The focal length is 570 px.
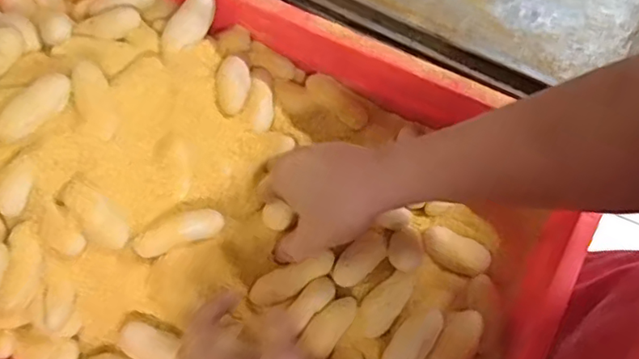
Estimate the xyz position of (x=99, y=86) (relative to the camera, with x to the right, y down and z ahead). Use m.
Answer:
(-0.188, -0.079, 0.484)

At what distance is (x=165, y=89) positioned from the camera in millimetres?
508

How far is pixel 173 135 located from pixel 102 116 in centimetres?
6.1

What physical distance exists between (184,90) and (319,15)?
141 millimetres

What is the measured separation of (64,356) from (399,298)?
29.3 centimetres

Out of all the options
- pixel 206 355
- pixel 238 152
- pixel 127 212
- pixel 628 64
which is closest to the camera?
pixel 628 64

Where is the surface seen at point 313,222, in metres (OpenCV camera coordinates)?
(-0.005, 0.035, 0.455)

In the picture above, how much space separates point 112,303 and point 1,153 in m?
0.155

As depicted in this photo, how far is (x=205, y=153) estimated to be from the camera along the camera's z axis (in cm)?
51.6

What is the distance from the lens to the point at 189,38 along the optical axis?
0.533 meters

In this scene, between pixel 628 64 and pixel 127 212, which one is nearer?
pixel 628 64

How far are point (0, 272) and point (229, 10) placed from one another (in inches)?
11.93

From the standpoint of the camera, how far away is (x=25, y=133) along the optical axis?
44.9 centimetres

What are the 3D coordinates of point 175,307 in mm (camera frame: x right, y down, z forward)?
(-123, 110, 487)

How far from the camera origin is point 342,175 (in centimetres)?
43.1

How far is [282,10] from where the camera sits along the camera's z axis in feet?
1.674

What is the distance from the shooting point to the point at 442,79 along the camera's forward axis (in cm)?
48.4

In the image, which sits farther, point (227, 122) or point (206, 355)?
point (227, 122)

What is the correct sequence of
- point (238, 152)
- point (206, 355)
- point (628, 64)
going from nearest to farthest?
1. point (628, 64)
2. point (206, 355)
3. point (238, 152)

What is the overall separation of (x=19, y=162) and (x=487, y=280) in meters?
0.410

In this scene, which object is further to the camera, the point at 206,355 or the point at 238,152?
the point at 238,152

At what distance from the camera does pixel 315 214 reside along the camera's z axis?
452 mm

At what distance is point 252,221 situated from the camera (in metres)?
0.514
